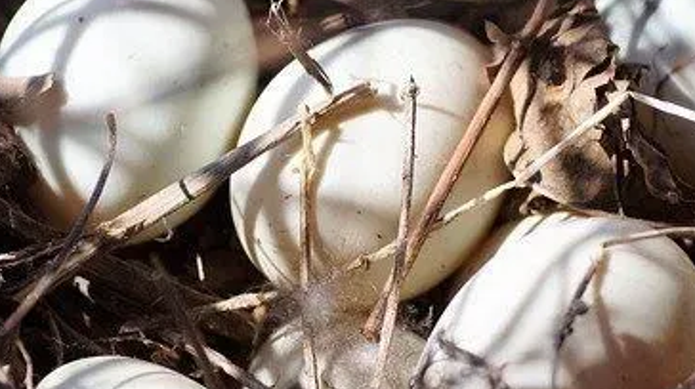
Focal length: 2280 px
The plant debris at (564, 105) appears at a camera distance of 396 mm.
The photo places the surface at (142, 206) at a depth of 398 mm.
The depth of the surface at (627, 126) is 387 mm.
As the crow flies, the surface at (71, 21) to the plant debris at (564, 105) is 89 mm.
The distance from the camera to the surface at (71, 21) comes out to 404 mm.
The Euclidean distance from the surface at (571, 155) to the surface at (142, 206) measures 76 mm.
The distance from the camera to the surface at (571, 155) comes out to 391 mm.
